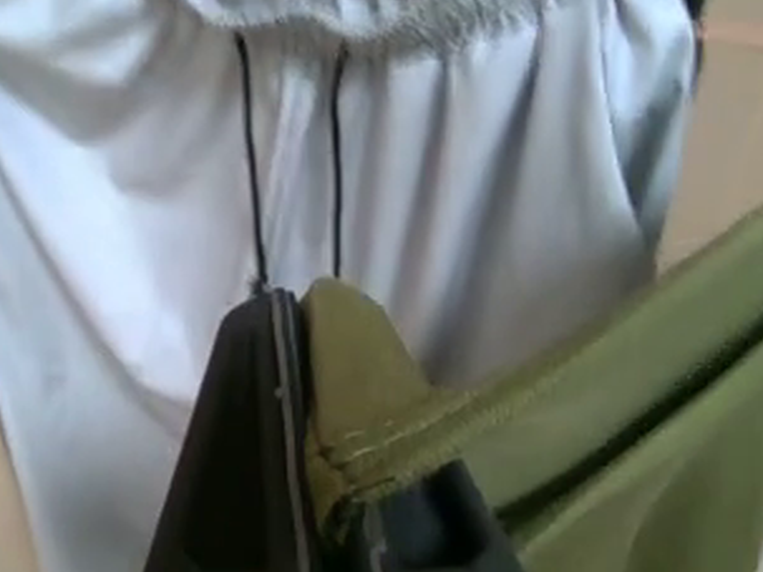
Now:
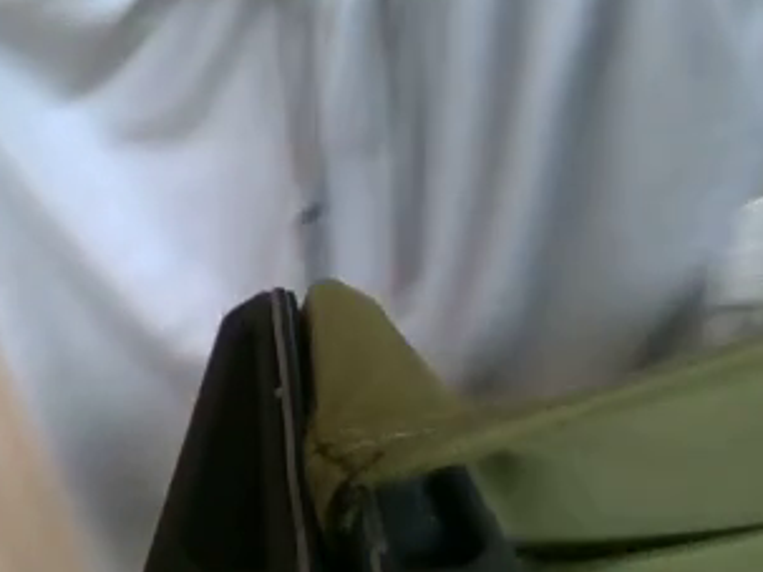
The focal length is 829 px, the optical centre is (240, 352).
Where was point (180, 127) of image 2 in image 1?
[157, 193]
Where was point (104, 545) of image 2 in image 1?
out of view
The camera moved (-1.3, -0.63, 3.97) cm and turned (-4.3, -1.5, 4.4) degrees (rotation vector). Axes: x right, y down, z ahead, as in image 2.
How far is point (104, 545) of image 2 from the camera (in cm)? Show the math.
Match in image 1: out of view, so can't triangulate
Depth ≈ 69.7 cm
